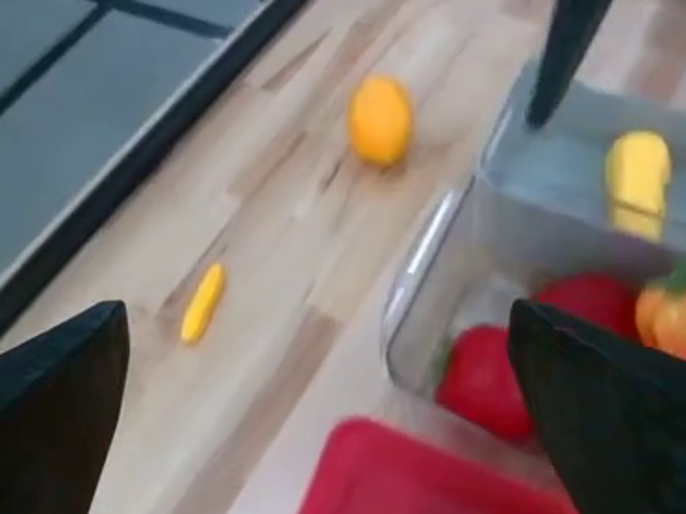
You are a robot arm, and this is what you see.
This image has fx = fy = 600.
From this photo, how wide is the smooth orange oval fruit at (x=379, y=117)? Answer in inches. About 2.0 inches, judging by the image.
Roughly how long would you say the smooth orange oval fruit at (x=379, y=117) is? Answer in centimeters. Around 7.3 centimeters long.
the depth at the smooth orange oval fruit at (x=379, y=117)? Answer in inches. About 18.7 inches from the camera.
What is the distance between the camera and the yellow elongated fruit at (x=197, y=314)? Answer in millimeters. Roughly 445 millimeters from the viewpoint.
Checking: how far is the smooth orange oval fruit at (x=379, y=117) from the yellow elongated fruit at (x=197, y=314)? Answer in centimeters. ~20.8 centimeters
